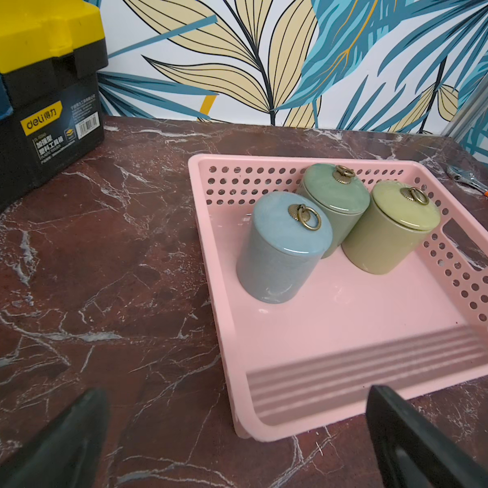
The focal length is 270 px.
In the left-right direction, how far is the blue tea canister at pixel (290, 234) from the fingers? (in inches) Answer: 1.9 right
In the approach direction, what's the distance between the fingertips and the green canister at pixel (331, 185)? (in inches) Digits only. Answer: 9.2
Which way to the green canister at pixel (331, 185) from the tool tip, left or right? Answer: right
How far forward along the tool axis does the pink basket at pixel (417, 329) sit relative to the gripper's fingertips? (in inches) Digits only. Answer: 7.1
Is the gripper going to be short of the blue tea canister at pixel (290, 234) even after moving 10 in in the direction it points? Answer: No
Determine the vertical component, in the gripper camera image, of the green canister at pixel (331, 185)'s offset from the gripper's pointing line. (in inches) Answer: 0.2 up
